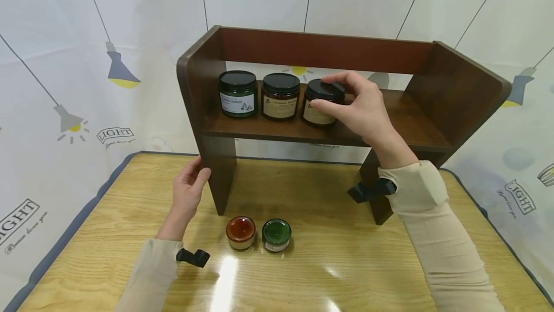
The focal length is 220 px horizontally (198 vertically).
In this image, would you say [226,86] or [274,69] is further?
[274,69]

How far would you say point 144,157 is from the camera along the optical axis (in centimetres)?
66.4

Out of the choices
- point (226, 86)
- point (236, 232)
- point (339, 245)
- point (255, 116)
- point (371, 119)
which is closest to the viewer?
point (371, 119)

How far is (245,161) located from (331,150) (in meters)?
0.258

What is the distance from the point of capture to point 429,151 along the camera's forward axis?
336 mm

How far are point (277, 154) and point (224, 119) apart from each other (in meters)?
0.317

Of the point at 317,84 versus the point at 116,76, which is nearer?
the point at 317,84

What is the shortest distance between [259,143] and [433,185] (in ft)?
1.520

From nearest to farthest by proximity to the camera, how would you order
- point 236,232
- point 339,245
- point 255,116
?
point 255,116
point 236,232
point 339,245

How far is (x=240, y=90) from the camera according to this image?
1.088 ft

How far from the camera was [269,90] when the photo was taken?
1.076 ft

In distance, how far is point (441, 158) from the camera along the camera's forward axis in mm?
342

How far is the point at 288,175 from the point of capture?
632 mm

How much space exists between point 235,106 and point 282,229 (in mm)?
286

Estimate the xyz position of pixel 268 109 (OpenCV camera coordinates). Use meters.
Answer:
(-0.013, -0.082, 0.340)

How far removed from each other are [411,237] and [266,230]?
0.260 m

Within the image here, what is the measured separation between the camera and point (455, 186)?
2.103 feet

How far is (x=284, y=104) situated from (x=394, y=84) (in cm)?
33.7

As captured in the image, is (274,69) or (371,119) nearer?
(371,119)

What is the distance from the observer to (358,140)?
0.332 metres

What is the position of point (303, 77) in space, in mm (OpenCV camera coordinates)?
(61, -198, 491)

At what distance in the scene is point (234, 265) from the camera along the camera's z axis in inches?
17.62

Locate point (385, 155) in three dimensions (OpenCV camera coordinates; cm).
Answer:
(13.8, -0.1, 27.5)
